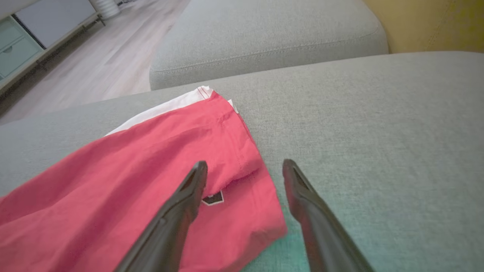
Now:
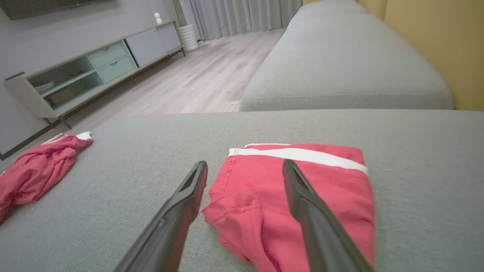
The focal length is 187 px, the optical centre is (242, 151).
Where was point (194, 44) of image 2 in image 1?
[114, 9]
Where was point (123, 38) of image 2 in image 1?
[11, 14]
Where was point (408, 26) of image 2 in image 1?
out of view
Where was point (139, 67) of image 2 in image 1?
[45, 48]
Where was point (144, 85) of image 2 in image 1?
[58, 71]
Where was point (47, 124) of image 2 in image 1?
out of view
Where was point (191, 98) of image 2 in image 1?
[116, 77]
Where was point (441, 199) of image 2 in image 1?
[367, 207]
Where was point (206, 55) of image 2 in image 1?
[130, 20]
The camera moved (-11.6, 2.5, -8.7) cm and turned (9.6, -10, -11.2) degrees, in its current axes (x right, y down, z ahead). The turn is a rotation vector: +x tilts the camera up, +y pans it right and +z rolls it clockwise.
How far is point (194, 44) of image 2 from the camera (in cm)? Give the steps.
In image 1: (114, 9)
Lens distortion: too large to triangulate
Depth by eye ≈ 304.5 cm
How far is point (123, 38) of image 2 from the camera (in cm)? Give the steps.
In image 1: (11, 14)
Lens distortion: too large to triangulate
Depth by eye ≈ 192.5 cm
